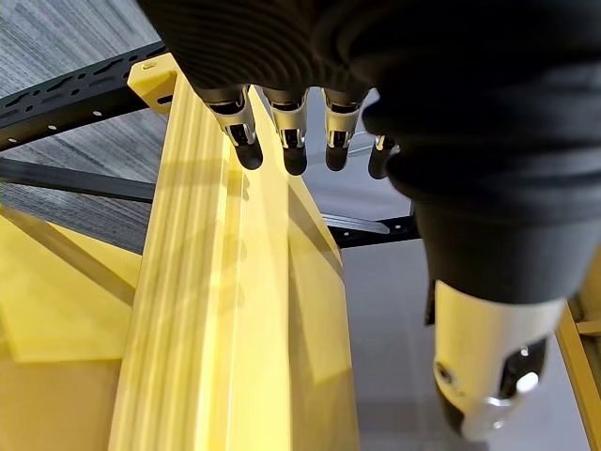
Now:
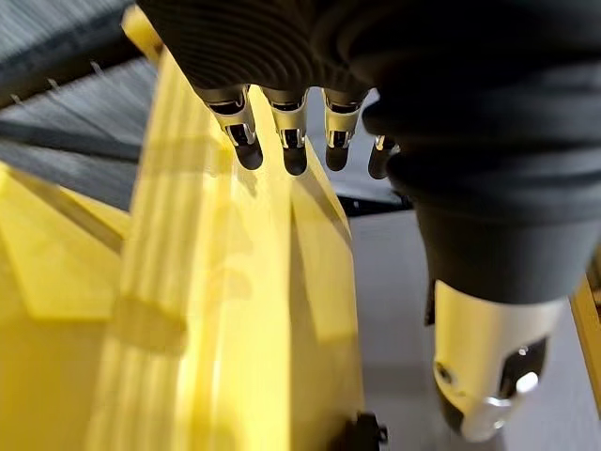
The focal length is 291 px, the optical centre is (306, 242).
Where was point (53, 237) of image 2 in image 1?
[42, 274]
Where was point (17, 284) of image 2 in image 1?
[2, 325]
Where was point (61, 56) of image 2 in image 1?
[63, 103]
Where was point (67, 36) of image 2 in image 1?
[69, 83]
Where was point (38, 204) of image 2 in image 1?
[27, 241]
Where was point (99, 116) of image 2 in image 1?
[91, 146]
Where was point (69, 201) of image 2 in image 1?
[59, 237]
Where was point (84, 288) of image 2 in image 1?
[71, 327]
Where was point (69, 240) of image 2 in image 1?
[58, 276]
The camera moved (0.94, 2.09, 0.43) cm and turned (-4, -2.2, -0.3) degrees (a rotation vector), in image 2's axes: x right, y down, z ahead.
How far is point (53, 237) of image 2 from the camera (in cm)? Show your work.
Match in image 1: (42, 274)
Lens distortion: small
Without the rotation = (42, 274) rotated by (4, 2.2, 0.3) degrees = (63, 252)
Parallax in y = 252 - 237 = 15 px
Pixels from centre = 252 - 242 = 10 px
Depth = (focal length × move down - pixels from centre × move ahead) / parallax = (291 × 2.09 - 10 × 0.43) / 15 = (608.19 - 4.3) / 15 = 603.89 / 15 = 40.3 cm
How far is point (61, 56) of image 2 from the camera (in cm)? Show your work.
Match in image 1: (63, 103)
Lens distortion: small
Without the rotation = (63, 103) rotated by (4, 2.2, 0.3) degrees = (74, 81)
Parallax in y = 81 - 56 = 25 px
Pixels from centre = 81 - 242 = -161 px
Depth = (focal length × move down - pixels from centre × move ahead) / parallax = (291 × 2.09 - (-161) × 0.43) / 25 = (608.19 - (-69.23)) / 25 = 677.42 / 25 = 27.1 cm
